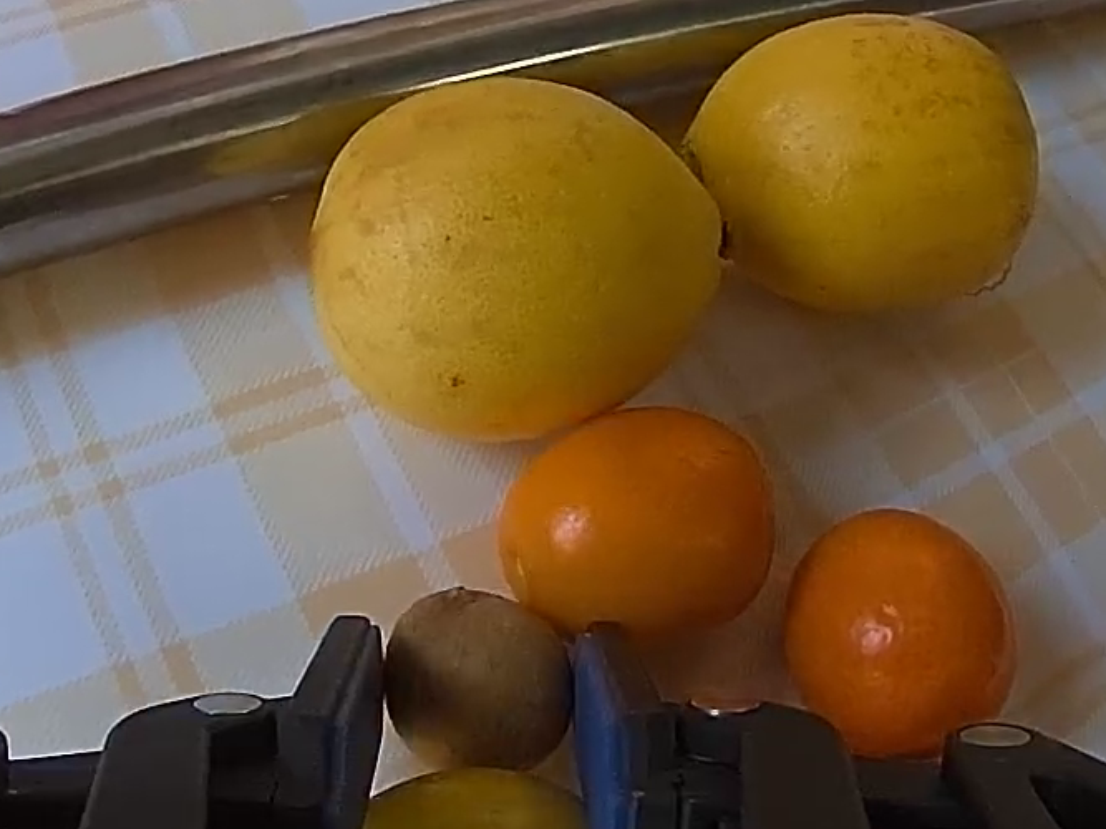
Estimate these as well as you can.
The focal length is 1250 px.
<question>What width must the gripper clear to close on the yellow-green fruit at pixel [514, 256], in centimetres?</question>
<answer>6.1</answer>
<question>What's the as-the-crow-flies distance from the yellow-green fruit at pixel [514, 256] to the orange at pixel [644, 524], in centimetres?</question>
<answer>4.0</answer>
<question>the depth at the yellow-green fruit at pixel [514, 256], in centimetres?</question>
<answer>16.7</answer>
